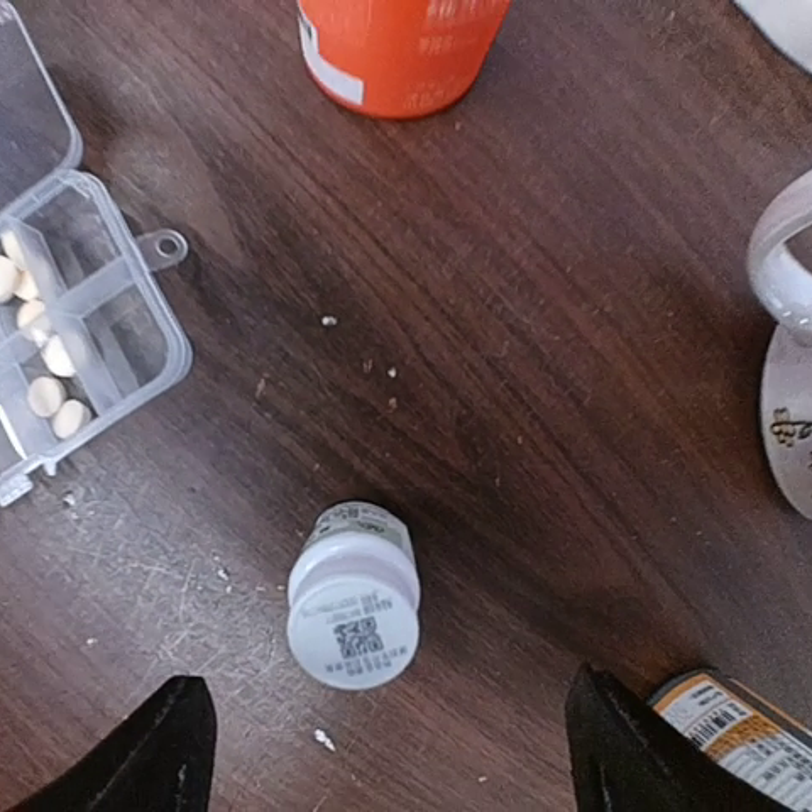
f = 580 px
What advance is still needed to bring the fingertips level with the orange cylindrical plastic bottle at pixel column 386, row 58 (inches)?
3.0 in.
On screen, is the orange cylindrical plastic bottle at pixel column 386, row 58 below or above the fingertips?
Above.
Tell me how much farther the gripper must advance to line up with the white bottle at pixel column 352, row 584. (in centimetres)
1.8 cm.
